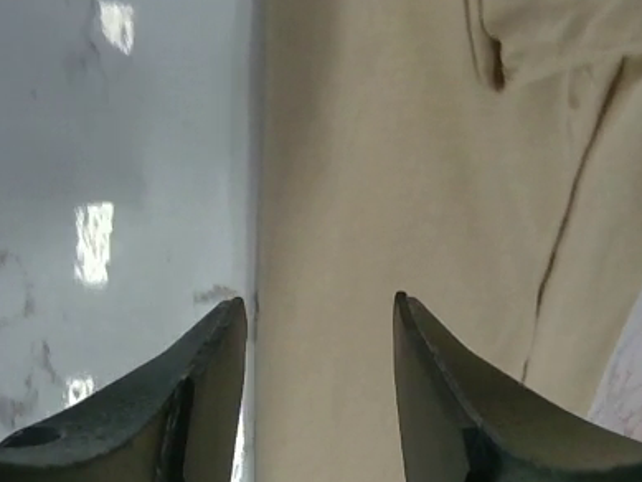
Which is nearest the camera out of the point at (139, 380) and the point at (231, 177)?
The point at (139, 380)
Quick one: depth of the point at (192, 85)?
15.6 centimeters
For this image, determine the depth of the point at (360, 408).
26.9 centimeters
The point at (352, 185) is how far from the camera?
20.1 centimeters
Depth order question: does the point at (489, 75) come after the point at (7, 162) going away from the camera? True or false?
True
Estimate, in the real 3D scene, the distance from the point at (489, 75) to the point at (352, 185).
5.9 centimeters
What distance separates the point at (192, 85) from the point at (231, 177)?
3.0 centimeters
